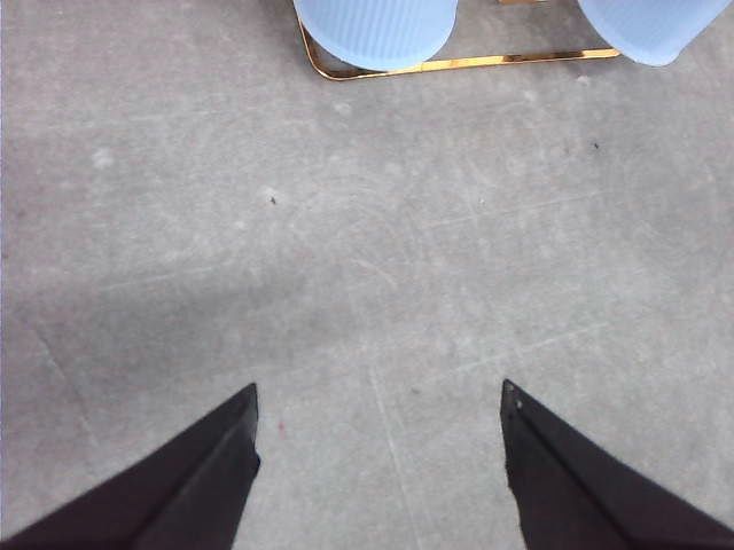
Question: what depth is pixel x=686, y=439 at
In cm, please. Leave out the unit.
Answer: 31.4

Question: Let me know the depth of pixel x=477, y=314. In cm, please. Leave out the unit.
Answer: 29.1

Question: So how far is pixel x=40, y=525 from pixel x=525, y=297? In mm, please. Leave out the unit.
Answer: 267

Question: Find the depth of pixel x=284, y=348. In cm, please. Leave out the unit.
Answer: 25.4

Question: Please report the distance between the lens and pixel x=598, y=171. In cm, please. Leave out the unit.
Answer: 34.3

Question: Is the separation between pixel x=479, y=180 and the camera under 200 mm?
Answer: No.

